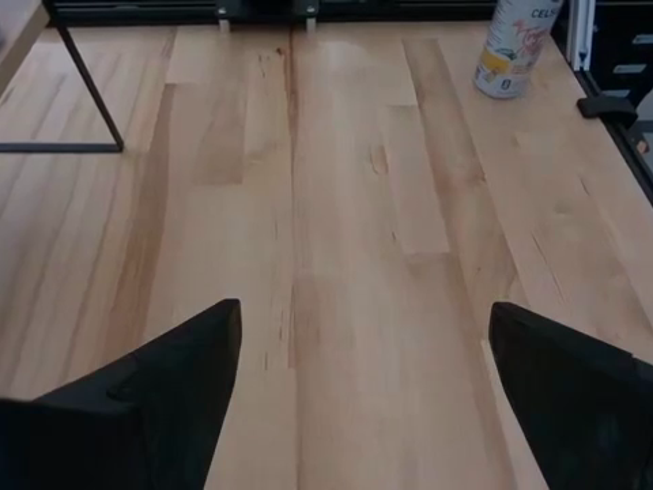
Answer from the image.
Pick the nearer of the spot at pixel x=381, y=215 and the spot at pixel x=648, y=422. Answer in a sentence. The spot at pixel x=648, y=422 is nearer.
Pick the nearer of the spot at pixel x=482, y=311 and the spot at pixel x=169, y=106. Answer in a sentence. The spot at pixel x=482, y=311 is nearer.
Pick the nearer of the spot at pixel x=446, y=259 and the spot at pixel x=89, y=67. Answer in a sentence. The spot at pixel x=446, y=259 is nearer.
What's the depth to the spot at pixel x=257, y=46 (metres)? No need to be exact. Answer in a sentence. The spot at pixel x=257, y=46 sits about 0.53 meters away.
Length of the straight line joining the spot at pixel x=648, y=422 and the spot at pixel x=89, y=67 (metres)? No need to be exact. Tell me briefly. ~0.59 meters
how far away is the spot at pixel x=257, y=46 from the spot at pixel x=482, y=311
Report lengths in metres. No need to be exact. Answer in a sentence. The distance is about 0.40 meters.
